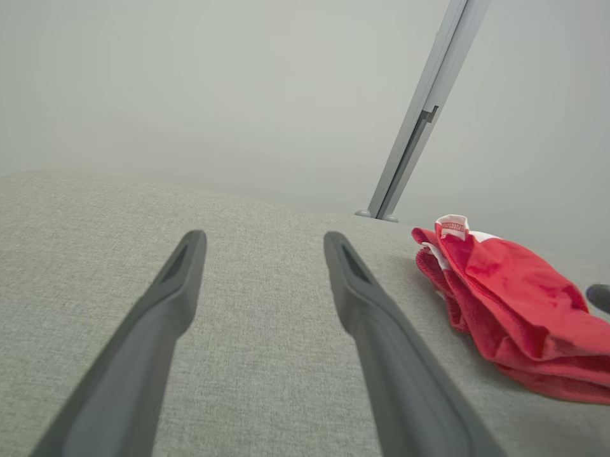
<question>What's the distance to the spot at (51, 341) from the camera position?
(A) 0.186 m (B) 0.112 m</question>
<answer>A</answer>
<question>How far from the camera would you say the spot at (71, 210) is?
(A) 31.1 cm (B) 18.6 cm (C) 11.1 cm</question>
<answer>A</answer>
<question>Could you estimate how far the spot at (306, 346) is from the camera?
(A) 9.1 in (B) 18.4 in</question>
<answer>A</answer>
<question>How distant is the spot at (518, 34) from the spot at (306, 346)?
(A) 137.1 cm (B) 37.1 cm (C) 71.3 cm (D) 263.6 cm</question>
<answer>C</answer>
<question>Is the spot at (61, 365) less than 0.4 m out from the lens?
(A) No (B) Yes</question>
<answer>B</answer>
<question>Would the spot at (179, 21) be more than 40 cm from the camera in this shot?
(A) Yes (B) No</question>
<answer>A</answer>
